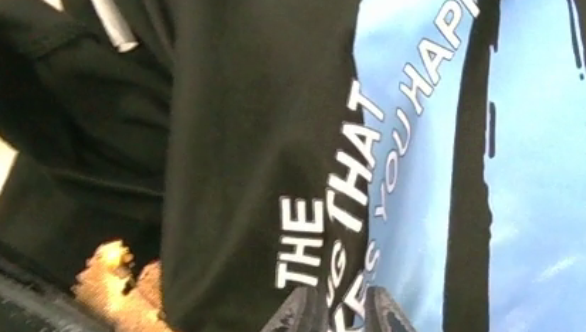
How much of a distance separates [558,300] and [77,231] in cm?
16.0

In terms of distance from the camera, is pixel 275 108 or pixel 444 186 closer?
pixel 444 186

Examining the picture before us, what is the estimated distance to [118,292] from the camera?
0.183 m

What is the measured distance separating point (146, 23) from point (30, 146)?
0.061 m

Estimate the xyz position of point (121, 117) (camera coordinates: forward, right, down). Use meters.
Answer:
(0.221, -0.058, -0.016)

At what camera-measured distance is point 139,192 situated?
215mm

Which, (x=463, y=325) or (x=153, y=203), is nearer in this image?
(x=463, y=325)

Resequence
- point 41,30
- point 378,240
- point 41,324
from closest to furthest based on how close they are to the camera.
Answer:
point 41,324 → point 378,240 → point 41,30

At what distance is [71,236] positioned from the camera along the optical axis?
219 millimetres

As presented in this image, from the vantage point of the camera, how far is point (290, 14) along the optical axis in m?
0.223

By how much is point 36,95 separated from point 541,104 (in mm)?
163

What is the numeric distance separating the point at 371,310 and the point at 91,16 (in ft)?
0.550

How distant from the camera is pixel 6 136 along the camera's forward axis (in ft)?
0.684

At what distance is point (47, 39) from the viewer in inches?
8.35

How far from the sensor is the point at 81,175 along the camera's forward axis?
21.7 cm

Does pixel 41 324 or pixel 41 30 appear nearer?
pixel 41 324

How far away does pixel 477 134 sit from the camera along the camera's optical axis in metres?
0.190

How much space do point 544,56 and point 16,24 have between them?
16.7 cm

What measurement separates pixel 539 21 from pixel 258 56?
0.095 meters

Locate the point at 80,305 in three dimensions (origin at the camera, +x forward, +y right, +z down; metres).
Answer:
(0.169, -0.057, 0.038)

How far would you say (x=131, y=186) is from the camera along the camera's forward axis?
8.48 inches

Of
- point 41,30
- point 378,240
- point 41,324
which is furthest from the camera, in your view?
point 41,30

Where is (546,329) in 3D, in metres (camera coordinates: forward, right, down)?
(0.166, 0.073, 0.047)
